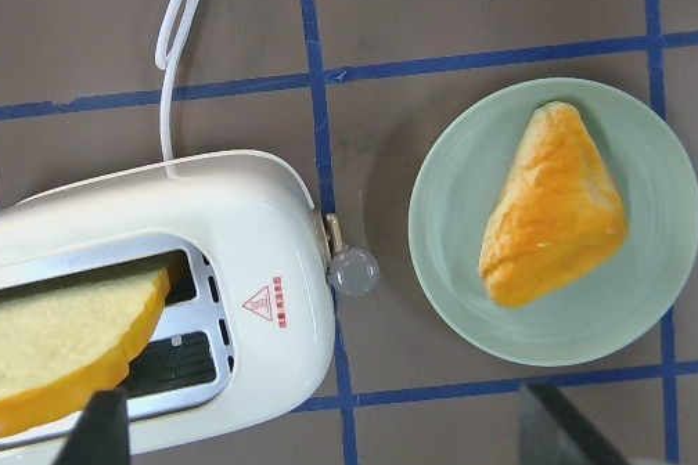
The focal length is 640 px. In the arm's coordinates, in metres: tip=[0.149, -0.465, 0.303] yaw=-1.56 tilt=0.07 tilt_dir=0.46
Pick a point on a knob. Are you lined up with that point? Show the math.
Knob: pixel (355, 271)
Going straight down, the gripper lands at: (307, 280)
Error right in the picture ≈ 0.024 m
Error up in the picture ≈ 0.001 m
Picture right, in the arm's axes = (cos(yaw), sin(yaw)) = (cos(-1.56), sin(-1.56)) = (0.011, -1.000)
Picture up, in the arm's axes = (-sin(yaw), cos(yaw)) = (1.000, 0.011)
Move = error right × picture right + error up × picture up = 0.024 × (0.011, -1.000) + 0.001 × (1.000, 0.011) = (0.001, -0.024) m
New position = tip + move = (0.149, -0.465) + (0.001, -0.024) = (0.150, -0.489) m
Distance to move = √(0.001² + (-0.024)²) = 0.024 m
Lined up (within 0.02 m)? 0.024 ≥ 0.02, so no
